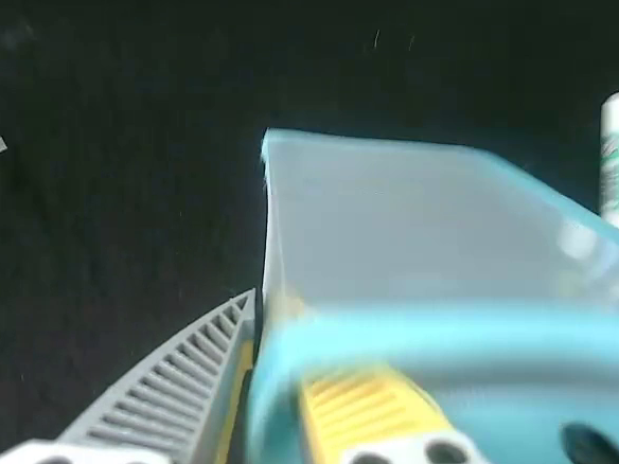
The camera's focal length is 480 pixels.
Estimate how far from the lens pixel (311, 13) is. (in mm) Leave out the unit.
264
In this picture, how far from the camera is pixel (514, 124), in mm? Leave out the unit.
273
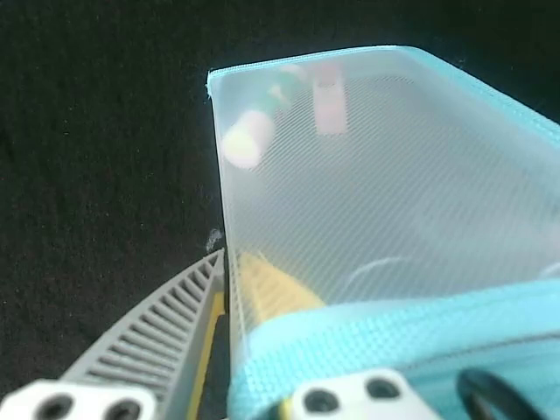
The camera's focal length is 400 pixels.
Estimate how far from the lens pixel (317, 388) is. (in mm) Leave out the unit.
72
In this picture, how far from the camera is pixel (275, 32), in mm? Leave out the unit.
272
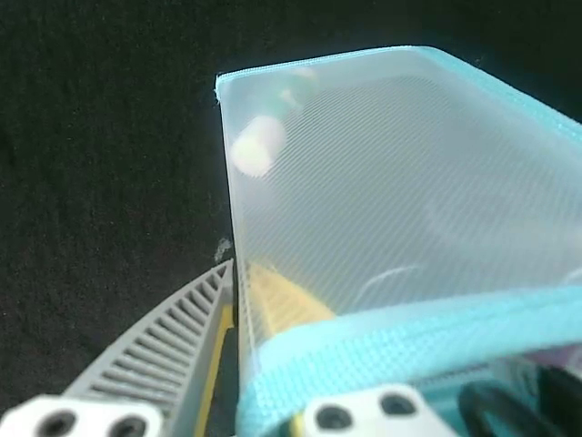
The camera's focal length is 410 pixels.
Estimate how far from the lens pixel (107, 309) is. (in mm) Leave out the unit.
265
In this picture, how far from the camera is pixel (56, 35), in mm? Leave out the unit.
243
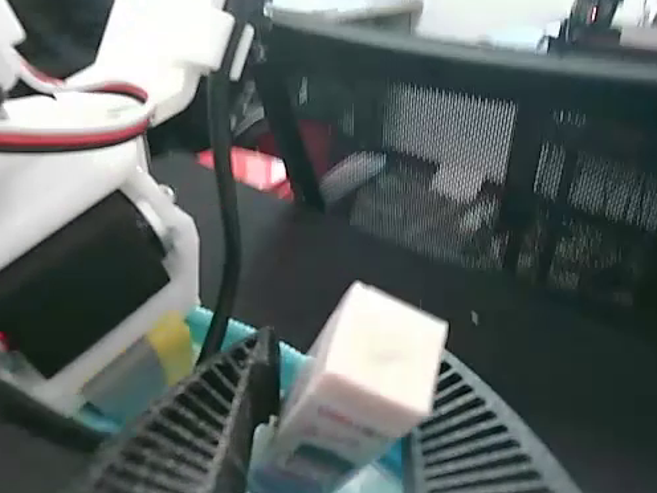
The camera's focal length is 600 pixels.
Estimate how far from the lens pixel (452, 351) is. (in mm) Leave out the unit.
407
In this picture, how far from the camera is pixel (269, 86), in mm? Leave out the unit.
516
